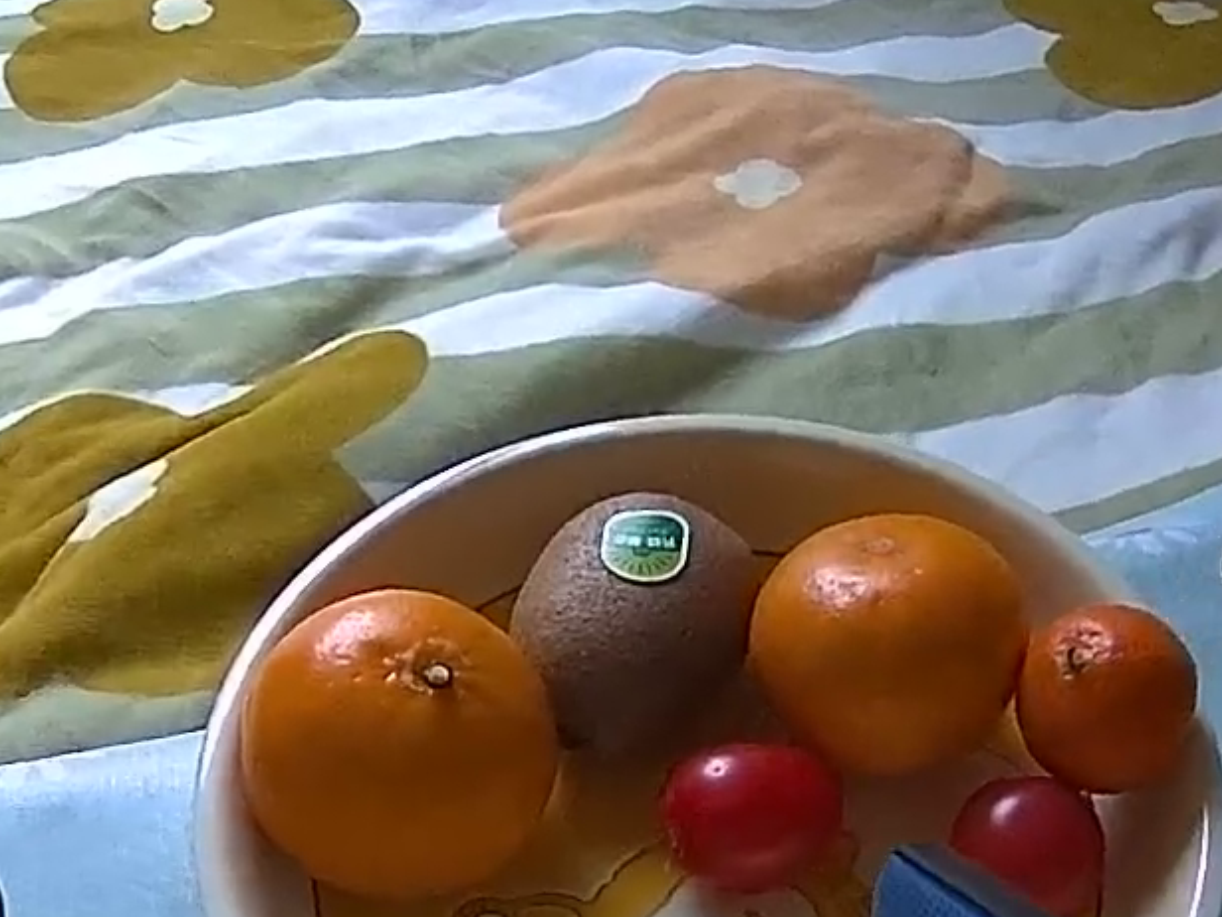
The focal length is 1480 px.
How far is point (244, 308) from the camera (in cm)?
78.8
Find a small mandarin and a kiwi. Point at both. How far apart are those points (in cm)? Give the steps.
Small mandarin: at (1107, 669), depth ≈ 25.7 cm
Kiwi: at (635, 622), depth ≈ 29.7 cm
Gap in the image plane ≈ 8.6 cm
Depth gap = 29.7 − 25.7 = 4.0 cm
Total distance = √(gap in the image plane² + depth gap²) = √(8.6² + 4.0²) = 9.5 cm
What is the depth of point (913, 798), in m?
0.291
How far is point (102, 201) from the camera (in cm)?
88.6
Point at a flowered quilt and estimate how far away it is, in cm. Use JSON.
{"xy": [60, 266], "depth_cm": 84.7}
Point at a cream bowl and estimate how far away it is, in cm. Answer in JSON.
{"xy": [243, 884], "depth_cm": 26.7}
